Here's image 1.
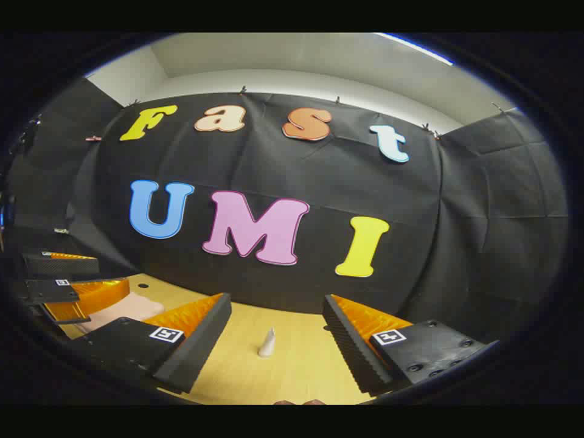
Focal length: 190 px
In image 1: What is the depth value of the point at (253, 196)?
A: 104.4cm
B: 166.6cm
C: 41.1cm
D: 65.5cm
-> D
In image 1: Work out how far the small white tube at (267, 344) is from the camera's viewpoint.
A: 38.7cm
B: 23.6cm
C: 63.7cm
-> A
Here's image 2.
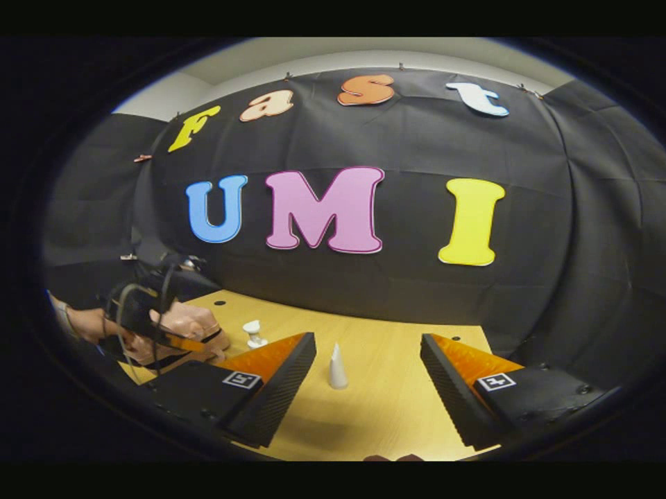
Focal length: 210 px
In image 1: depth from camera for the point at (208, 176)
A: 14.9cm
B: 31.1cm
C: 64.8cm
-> C
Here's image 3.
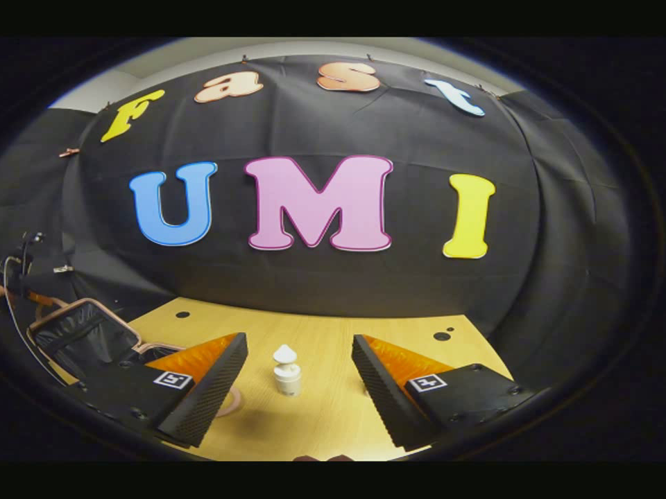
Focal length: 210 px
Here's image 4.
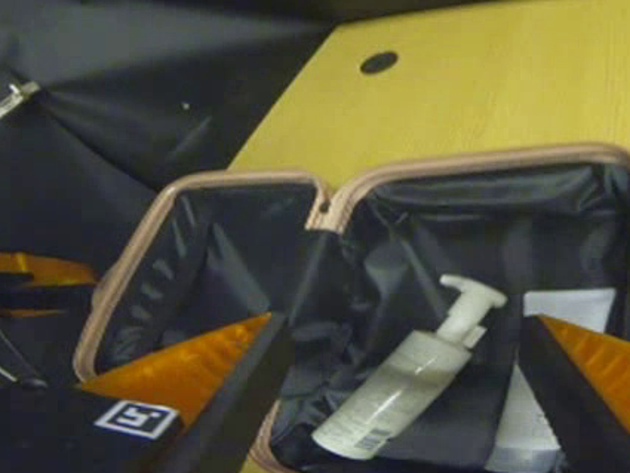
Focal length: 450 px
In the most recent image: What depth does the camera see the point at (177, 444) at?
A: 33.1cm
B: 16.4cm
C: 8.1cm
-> C
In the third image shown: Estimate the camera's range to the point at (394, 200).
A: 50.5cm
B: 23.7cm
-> A
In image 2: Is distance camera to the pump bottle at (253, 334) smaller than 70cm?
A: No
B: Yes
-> B
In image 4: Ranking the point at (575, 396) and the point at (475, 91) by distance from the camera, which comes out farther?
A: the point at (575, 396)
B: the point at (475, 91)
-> B
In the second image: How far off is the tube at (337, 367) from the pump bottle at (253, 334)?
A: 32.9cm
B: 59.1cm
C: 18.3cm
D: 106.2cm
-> C
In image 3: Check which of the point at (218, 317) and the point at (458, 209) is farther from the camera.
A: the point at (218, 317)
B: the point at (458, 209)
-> A
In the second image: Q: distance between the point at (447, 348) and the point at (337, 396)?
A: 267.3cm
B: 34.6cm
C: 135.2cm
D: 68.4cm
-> B
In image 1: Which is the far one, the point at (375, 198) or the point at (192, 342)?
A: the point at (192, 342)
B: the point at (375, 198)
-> B
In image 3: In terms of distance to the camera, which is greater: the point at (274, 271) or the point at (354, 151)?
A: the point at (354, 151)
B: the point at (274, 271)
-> B
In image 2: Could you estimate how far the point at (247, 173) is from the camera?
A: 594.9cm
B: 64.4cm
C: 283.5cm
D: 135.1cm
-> B
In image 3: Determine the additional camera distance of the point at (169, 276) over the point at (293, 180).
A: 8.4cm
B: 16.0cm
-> A
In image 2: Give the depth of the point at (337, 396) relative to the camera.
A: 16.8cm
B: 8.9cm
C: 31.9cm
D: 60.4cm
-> C
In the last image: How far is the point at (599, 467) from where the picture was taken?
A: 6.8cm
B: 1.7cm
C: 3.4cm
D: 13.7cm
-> A
